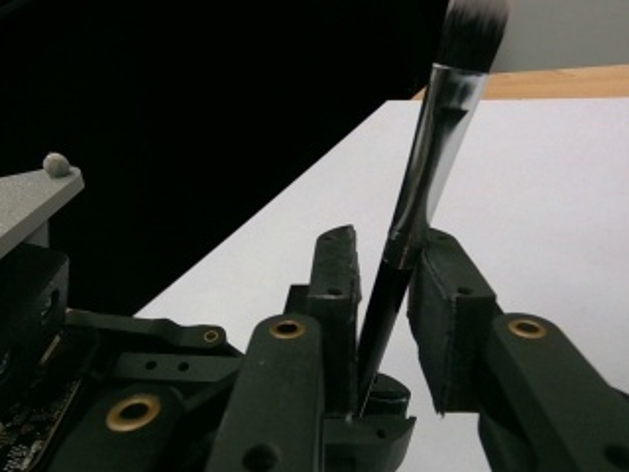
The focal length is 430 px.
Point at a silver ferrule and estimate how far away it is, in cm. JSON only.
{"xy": [457, 85], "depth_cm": 7.0}
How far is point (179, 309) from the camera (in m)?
0.431
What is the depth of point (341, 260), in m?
0.090
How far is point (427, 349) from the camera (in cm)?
8.5
